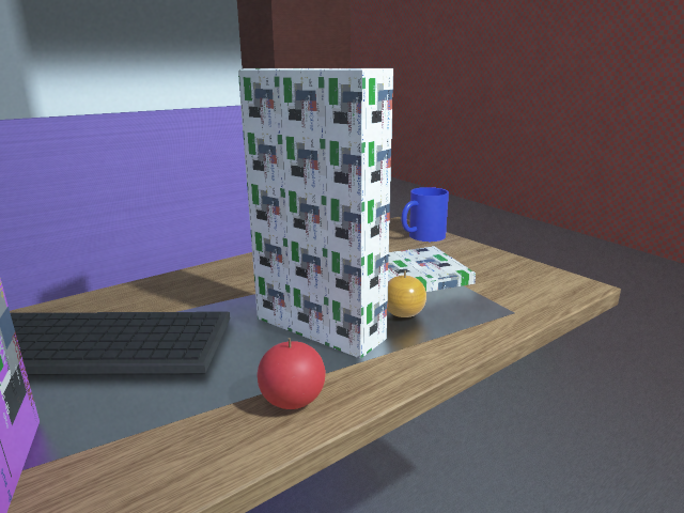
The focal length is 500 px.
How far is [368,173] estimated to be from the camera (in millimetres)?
529

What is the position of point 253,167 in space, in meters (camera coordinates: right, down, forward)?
(-0.107, -0.108, 0.611)

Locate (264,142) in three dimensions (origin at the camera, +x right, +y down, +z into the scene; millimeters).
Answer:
(-90, -133, 589)

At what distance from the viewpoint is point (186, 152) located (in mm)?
1129

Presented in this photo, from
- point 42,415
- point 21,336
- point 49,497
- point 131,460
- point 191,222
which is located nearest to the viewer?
point 49,497

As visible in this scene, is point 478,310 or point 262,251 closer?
point 262,251

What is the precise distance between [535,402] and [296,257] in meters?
1.427

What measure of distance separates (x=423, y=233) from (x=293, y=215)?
446mm

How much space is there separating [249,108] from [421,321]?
35.2 cm

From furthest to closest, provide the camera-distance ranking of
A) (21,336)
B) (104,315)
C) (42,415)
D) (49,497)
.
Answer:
(104,315) → (21,336) → (42,415) → (49,497)

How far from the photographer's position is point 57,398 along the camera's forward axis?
53.4 centimetres

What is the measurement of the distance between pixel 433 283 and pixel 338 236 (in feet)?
0.858

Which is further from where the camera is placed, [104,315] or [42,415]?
[104,315]

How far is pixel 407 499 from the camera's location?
135.5 cm

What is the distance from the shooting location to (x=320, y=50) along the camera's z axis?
6.458 feet

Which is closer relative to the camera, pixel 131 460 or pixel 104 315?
pixel 131 460

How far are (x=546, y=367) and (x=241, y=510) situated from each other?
5.759ft

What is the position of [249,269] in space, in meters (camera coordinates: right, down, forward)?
(-0.158, 0.023, 0.863)

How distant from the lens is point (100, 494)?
16.31 inches

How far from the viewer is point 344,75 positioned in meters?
0.497

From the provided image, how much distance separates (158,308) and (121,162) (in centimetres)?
46.4

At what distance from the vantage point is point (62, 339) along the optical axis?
0.615m

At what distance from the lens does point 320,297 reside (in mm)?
609
